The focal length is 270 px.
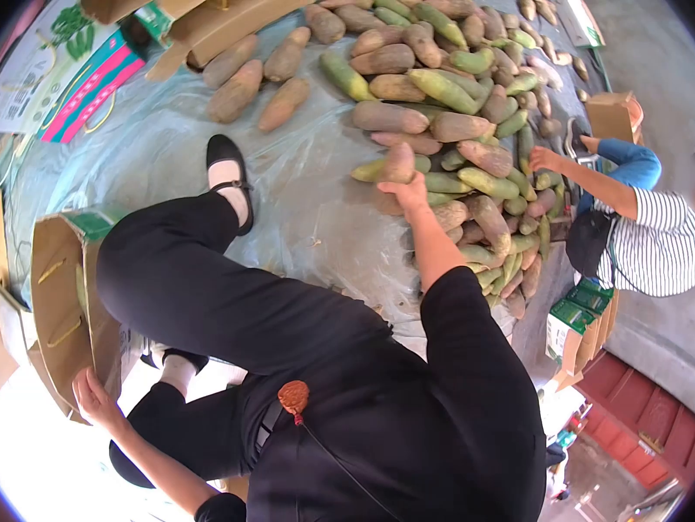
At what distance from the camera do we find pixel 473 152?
544 millimetres

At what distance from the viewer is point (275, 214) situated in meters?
0.616

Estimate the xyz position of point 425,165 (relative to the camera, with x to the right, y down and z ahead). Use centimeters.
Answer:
(19.0, -23.4, 60.5)

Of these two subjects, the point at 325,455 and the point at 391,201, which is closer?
the point at 325,455

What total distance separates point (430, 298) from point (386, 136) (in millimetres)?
430

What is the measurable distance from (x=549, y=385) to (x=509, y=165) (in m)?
1.895

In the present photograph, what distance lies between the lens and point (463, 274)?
1.136 ft

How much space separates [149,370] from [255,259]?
465 millimetres

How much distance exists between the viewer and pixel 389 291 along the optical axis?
755 mm

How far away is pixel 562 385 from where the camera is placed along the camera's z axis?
144.2 centimetres

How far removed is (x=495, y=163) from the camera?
551mm

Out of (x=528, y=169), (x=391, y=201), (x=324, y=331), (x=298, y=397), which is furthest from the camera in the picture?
(x=528, y=169)

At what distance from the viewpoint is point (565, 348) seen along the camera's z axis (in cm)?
92.2

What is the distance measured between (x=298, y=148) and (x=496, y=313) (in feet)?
3.011

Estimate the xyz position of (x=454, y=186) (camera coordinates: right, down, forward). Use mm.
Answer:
(283, -197, 645)

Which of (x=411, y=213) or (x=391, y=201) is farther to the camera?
(x=391, y=201)

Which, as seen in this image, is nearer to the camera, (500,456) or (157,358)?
(500,456)

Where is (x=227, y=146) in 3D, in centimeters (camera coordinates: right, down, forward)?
(-27.4, -26.0, 52.3)

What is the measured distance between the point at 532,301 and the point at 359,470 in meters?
1.125

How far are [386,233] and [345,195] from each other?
0.511 feet

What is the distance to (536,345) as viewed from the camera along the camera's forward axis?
3.561ft

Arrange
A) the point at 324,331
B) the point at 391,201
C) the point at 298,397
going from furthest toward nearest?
1. the point at 391,201
2. the point at 324,331
3. the point at 298,397

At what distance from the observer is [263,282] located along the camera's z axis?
0.301 m
